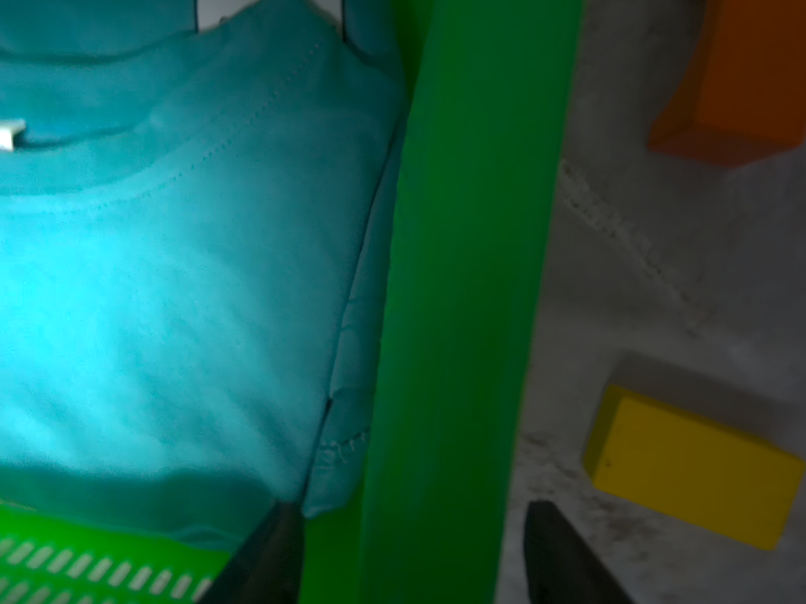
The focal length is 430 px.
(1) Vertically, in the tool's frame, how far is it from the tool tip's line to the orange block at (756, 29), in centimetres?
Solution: up by 9.2cm
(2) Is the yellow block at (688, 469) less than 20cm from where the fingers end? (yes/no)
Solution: yes
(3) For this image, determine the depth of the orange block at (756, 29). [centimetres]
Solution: approx. 11.4cm
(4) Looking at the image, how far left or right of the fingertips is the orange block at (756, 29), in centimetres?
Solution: right by 8.9cm
